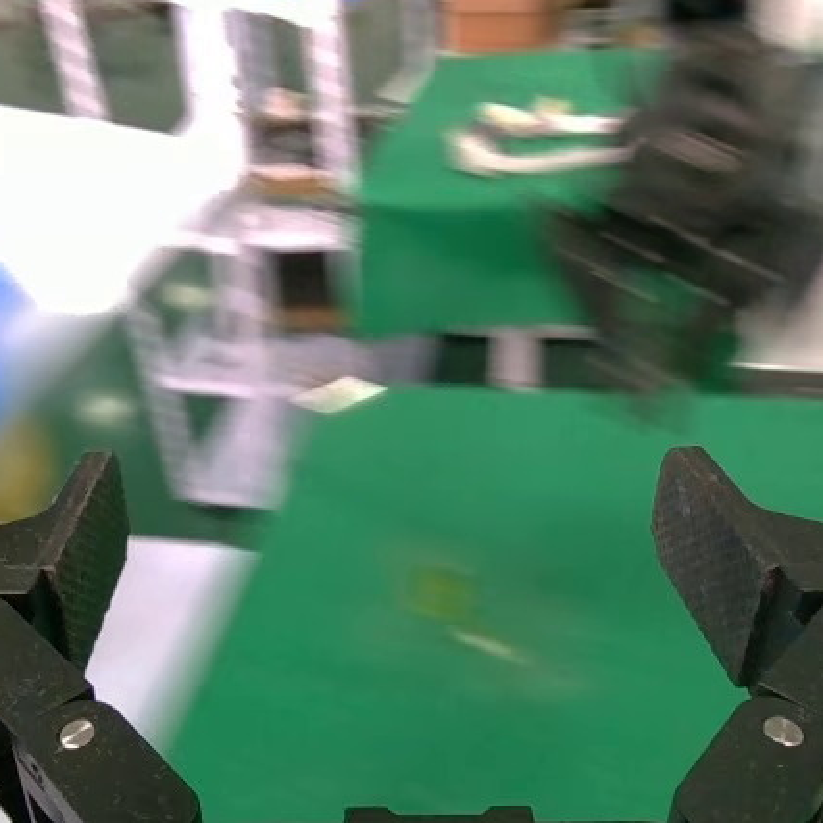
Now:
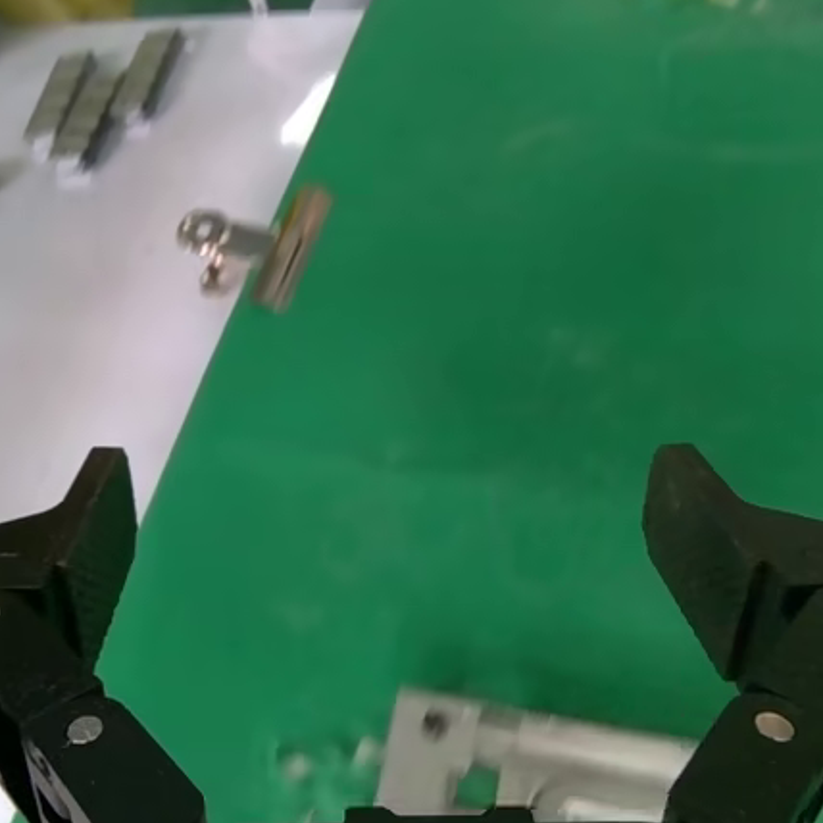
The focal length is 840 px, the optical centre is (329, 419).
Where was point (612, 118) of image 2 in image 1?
[422, 780]
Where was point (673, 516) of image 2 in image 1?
on the gripper
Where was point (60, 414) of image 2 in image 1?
out of view
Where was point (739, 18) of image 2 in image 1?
[526, 682]
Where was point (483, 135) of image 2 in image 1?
[320, 786]
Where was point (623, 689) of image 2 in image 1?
out of view
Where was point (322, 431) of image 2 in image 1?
out of view
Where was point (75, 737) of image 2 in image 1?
on the gripper
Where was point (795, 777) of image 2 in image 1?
on the gripper
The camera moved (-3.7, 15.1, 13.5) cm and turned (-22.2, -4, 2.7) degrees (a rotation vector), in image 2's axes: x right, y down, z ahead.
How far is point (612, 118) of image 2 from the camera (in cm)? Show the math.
In image 1: (422, 780)
Lens distortion: small
Corrected for the turn = (422, 780) rotated by (22.2, 4, -2.7) degrees = (481, 431)
Shift in y = 431 - 118 = 313 px
Pixels from centre = 431 - 419 = 12 px
Depth = (focal length * move down - pixels from centre * move ahead) / shift = (840 * 15.1 - 12 * 13.5) / 313 = (12684 - 162) / 313 = 12522 / 313 = 40.0 cm
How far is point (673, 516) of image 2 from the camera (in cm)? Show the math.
In image 1: it moves with the camera, so can't triangulate
Depth by eye ~ 14.4 cm
